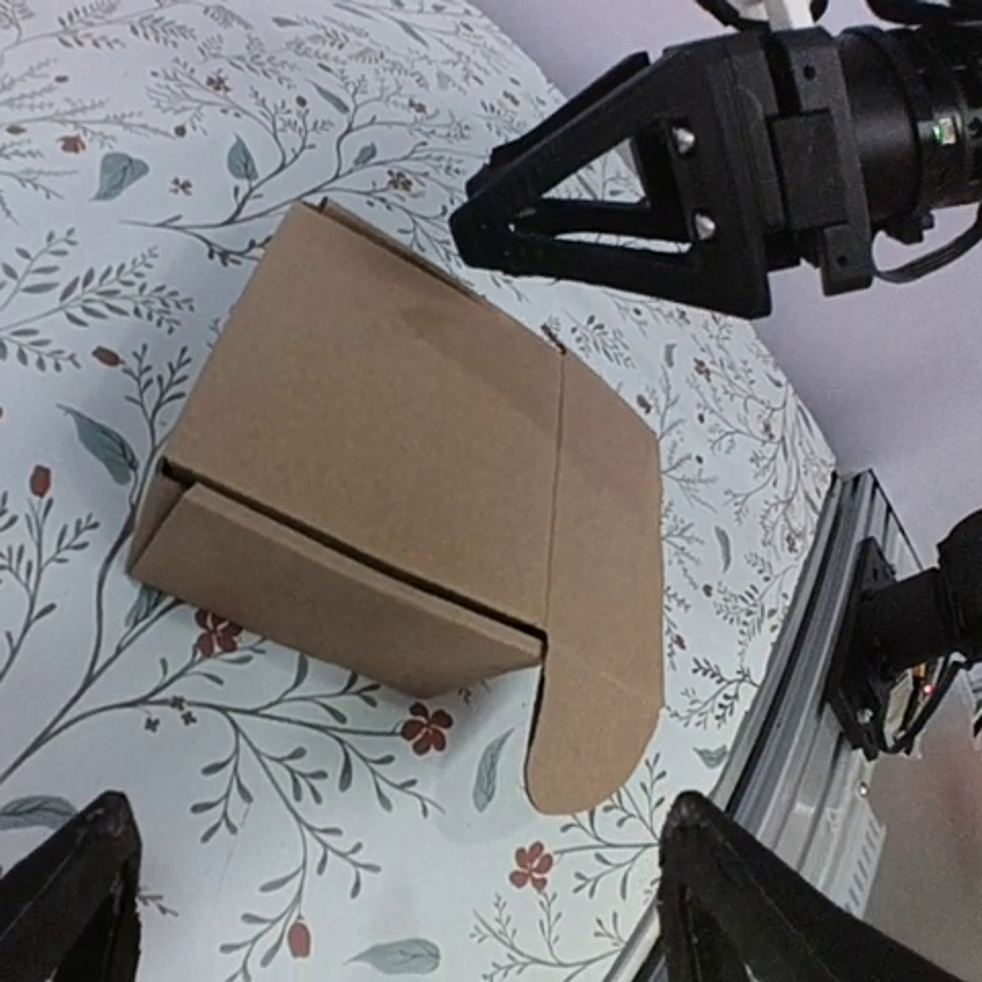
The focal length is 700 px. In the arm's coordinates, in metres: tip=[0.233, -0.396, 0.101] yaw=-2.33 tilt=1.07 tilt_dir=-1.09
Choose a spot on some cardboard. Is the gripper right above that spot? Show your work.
Cardboard: at (402, 489)
Going straight down, the gripper lands at: (212, 841)
Error right in the picture ≈ 0.020 m
Error up in the picture ≈ 0.082 m
Picture right, in the arm's axes = (cos(yaw), sin(yaw)) = (cos(-2.33), sin(-2.33)) = (-0.688, -0.725)
Picture up, in the arm's axes = (-sin(yaw), cos(yaw)) = (0.725, -0.688)
Move = error right × picture right + error up × picture up = 0.020 × (-0.688, -0.725) + 0.082 × (0.725, -0.688) = (0.046, -0.071) m
Target = tip + move = (0.233, -0.396) + (0.046, -0.071) = (0.279, -0.467) m
Length of the move = √(0.046² + (-0.071)²) = 0.085 m
Lined up (within 0.02 m)? 0.085 ≥ 0.02, so no
